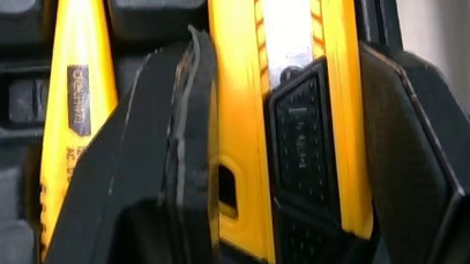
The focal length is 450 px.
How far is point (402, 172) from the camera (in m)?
0.071
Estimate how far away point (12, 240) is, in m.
0.087
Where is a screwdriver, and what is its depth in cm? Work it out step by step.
Position in the image: (83, 97)
Opposite edges: (50, 66), (112, 72)
Size in the image = √((112 − 50)² + (72 − 66)²) = 62 px
Actual size ≈ 1.3 cm
Distance from the camera = focal length × actual size / size in the image = 450 × 1.3 / 62 = 9.4 cm
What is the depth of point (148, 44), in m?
0.103
